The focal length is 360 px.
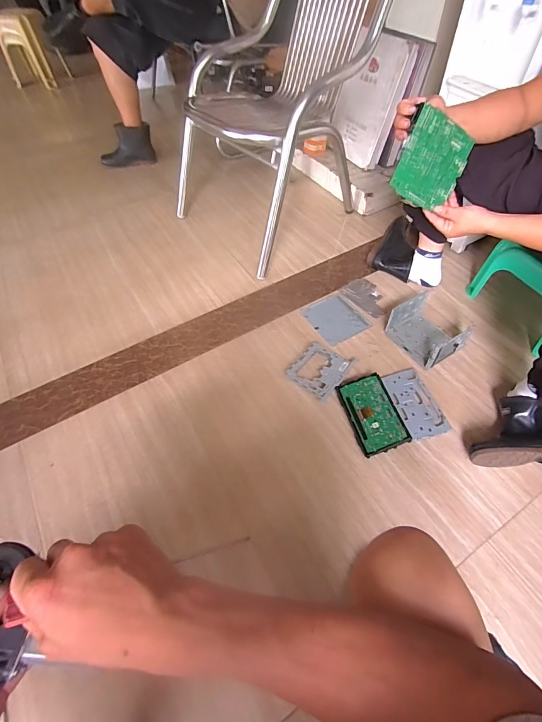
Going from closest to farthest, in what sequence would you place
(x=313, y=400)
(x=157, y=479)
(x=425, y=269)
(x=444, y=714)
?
(x=444, y=714) < (x=157, y=479) < (x=313, y=400) < (x=425, y=269)

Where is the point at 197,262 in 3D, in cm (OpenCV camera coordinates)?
(-25.8, -35.3, 132.3)

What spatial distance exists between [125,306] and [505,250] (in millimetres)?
1161

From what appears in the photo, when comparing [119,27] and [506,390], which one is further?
[119,27]

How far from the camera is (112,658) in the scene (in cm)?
23.8

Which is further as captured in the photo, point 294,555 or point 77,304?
point 77,304

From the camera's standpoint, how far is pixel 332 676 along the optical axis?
22.1 cm

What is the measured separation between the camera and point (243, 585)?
683 mm

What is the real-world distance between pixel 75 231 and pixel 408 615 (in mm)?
1686

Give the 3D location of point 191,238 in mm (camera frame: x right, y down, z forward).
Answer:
(-302, -473, 1429)

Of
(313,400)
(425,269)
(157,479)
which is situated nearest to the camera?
(157,479)

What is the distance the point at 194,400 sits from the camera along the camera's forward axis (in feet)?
3.162

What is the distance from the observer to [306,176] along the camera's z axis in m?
1.623

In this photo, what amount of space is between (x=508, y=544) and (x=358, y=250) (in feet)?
3.311

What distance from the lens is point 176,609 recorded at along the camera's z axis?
0.249 metres

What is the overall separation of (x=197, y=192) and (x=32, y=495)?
1.347m

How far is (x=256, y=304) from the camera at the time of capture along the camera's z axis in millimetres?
1176

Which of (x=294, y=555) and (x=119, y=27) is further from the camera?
(x=119, y=27)

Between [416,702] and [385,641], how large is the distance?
3.2cm

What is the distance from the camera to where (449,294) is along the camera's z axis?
113.3 cm

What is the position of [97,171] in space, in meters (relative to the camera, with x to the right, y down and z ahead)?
(-0.818, -0.901, 1.795)

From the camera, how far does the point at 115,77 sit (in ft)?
5.199

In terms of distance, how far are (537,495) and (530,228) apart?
0.569 metres
